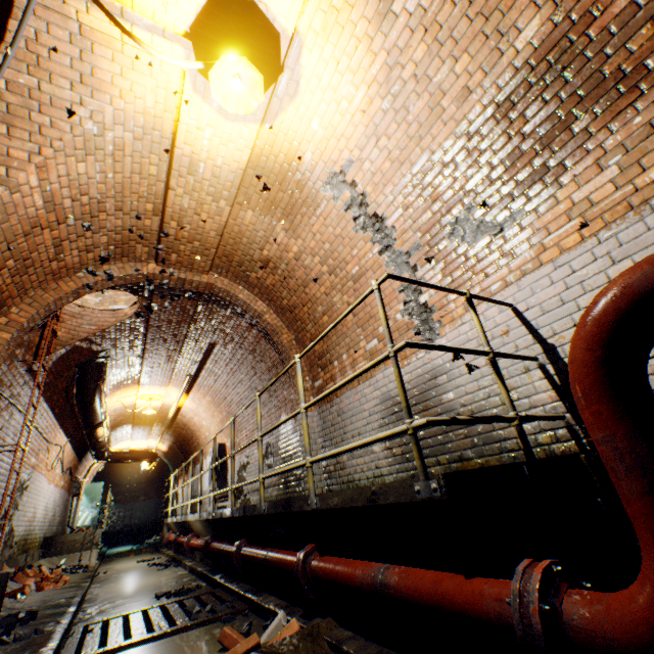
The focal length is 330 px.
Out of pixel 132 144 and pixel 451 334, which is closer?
pixel 451 334

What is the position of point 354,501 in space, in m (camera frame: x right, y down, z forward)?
(0.18, 1.19, 2.23)

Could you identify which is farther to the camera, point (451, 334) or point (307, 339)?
point (307, 339)

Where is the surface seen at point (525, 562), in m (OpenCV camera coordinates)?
(0.80, 0.95, 1.32)

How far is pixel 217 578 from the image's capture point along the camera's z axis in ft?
15.4

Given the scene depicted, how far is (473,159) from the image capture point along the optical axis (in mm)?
3088

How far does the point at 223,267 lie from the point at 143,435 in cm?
1410

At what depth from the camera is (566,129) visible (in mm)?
2514

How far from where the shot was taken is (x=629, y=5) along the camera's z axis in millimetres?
2152

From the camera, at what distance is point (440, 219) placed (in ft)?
11.4

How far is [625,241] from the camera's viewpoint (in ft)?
7.23

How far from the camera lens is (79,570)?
7.75m

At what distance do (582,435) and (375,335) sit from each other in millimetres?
2482

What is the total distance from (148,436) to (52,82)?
663 inches

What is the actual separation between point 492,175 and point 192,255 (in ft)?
14.5

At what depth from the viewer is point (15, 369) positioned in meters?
5.07

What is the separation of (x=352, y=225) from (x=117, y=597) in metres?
6.68

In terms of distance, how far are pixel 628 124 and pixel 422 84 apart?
5.61 ft

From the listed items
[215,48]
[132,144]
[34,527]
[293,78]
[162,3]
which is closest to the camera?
[162,3]

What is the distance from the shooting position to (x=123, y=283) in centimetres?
537

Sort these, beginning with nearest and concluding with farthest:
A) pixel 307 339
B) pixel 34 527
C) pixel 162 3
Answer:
pixel 162 3 → pixel 307 339 → pixel 34 527

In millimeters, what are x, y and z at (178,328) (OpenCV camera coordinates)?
(-3366, 35, 7402)
